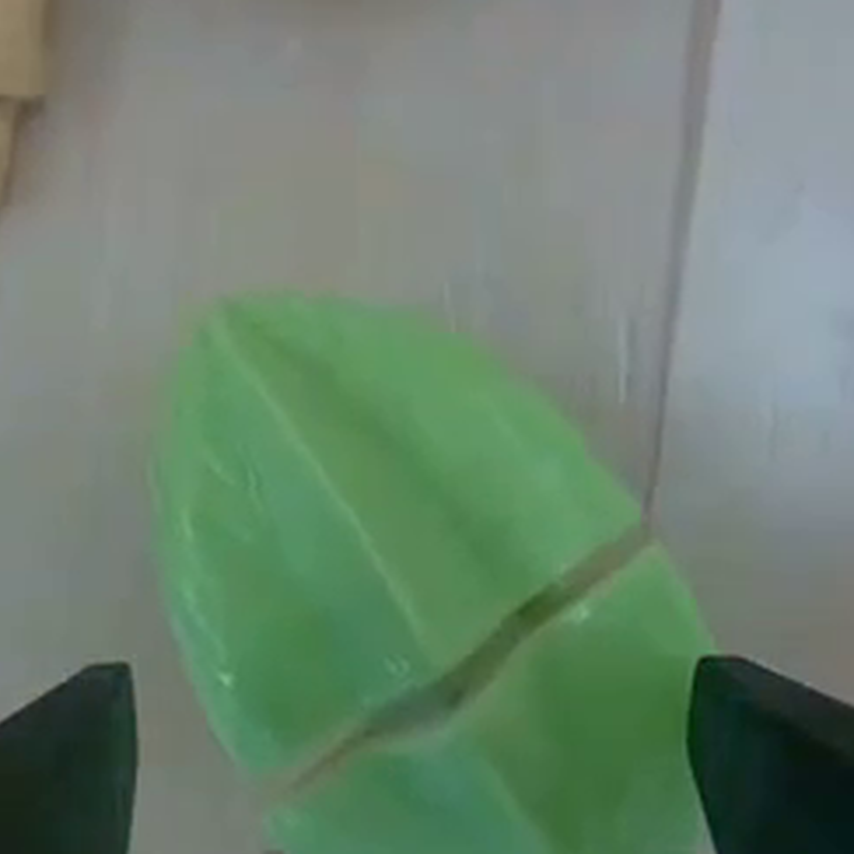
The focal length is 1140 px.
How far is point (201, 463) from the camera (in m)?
0.118
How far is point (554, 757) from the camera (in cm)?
11.2
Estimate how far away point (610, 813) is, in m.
0.114
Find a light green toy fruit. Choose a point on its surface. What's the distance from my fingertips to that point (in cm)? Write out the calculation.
Where the fingertips would meet: at (419, 703), depth ≈ 10.9 cm
Light green toy fruit: at (425, 593), depth ≈ 11.1 cm
Forward = object depth - fingertip depth = 11.1 - 10.9 = 0.2 cm
Right of the fingertips ≈ 0.1 cm
Down from the fingertips ≈ -1.0 cm
Straight-line distance = sqrt(forward^2 + right^2 + down^2) = sqrt(0.2^2 + 0.1^2 + (-1.0)^2) = 1.0 cm
